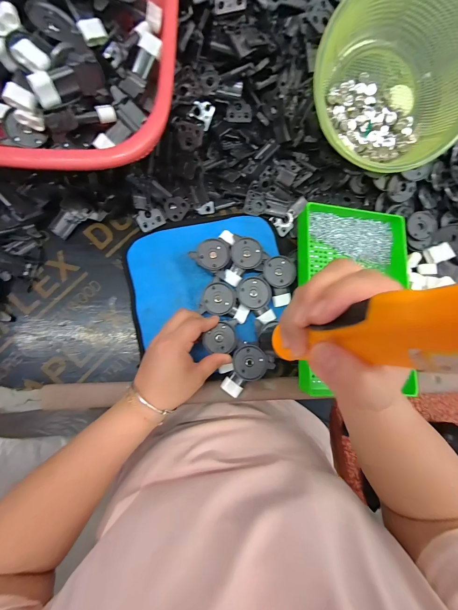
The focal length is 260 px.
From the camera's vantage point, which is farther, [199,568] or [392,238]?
[392,238]

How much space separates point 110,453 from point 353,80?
526mm

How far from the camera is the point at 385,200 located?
0.393 meters

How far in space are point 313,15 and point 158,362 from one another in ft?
1.416

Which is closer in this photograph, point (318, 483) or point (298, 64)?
point (318, 483)

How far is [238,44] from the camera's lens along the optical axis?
302 millimetres

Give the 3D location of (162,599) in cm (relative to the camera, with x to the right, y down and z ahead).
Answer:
(-4.2, 18.9, 16.8)

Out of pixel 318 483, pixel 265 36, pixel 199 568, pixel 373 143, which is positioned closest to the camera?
pixel 199 568

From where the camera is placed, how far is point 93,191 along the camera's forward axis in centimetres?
34.4

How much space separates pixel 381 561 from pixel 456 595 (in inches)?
1.81

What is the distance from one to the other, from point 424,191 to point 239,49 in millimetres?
314

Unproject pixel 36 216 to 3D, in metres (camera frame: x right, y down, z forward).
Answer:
(-0.245, -0.113, 0.333)

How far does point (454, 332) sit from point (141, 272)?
0.330 meters

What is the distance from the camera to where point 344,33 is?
0.997 feet

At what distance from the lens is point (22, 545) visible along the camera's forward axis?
0.235 metres

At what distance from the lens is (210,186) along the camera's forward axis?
0.370 metres

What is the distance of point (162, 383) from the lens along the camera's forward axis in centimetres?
27.2

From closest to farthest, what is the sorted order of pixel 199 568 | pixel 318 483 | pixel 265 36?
pixel 199 568
pixel 318 483
pixel 265 36

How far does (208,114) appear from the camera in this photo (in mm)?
351

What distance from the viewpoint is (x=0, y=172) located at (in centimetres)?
33.4

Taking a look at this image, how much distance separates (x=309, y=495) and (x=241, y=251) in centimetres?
27.2

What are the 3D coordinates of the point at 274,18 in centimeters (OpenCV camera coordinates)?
(5.6, -35.8, 32.7)
